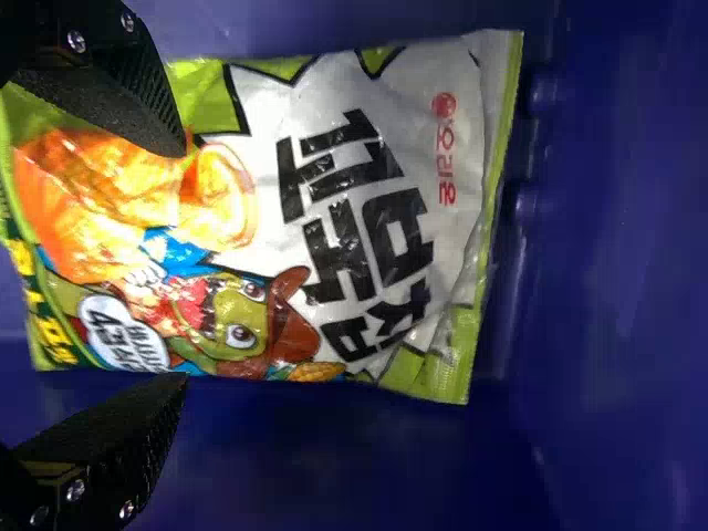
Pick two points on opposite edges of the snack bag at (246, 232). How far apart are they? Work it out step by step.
Physical size: about 14.1 cm
Edges: (235, 376), (261, 59)
Apparent size = sqrt((261 - 235)^2 + (376 - 59)^2) = 318 px
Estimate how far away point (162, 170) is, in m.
0.175
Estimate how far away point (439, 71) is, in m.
0.170
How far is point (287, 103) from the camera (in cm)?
17.2
